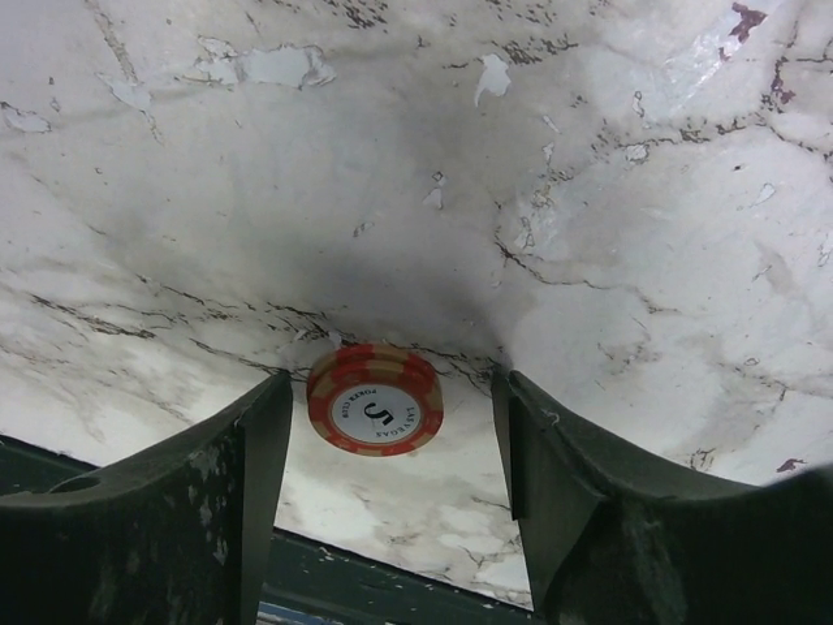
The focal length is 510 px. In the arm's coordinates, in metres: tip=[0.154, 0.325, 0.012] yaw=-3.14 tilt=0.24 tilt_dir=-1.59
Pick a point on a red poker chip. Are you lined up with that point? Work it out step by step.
Red poker chip: at (374, 397)
Spot straight below the gripper: (400, 383)
Gap right in the image ≈ -0.007 m
Gap up in the image ≈ 0.002 m
Image right, in the arm's axes = (cos(yaw), sin(yaw)) = (cos(-3.14), sin(-3.14)) = (-1.000, -0.002)
Image up, in the arm's axes = (-sin(yaw), cos(yaw)) = (0.002, -1.000)
Move = gap right * image right + gap up * image up = -0.007 * (-1.000, -0.002) + 0.002 * (0.002, -1.000) = (0.007, -0.002) m
New position = tip + move = (0.154, 0.325) + (0.007, -0.002) = (0.161, 0.323) m
Length of the move = sqrt(0.007^2 + (-0.002)^2) = 0.007 m
Lined up (within 0.02 m)? 0.007 < 0.02, so yes
